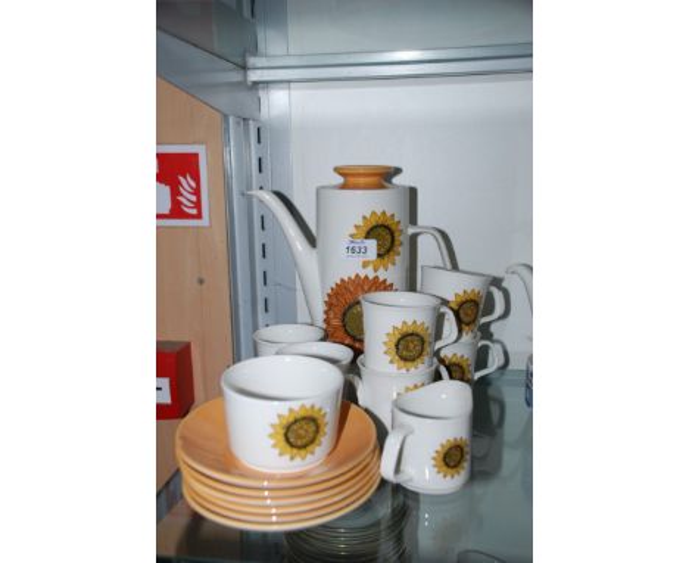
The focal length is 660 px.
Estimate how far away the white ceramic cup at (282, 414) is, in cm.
54.5
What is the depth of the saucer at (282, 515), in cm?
51.7
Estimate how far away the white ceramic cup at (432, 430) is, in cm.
61.6
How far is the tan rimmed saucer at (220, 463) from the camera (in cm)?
57.0
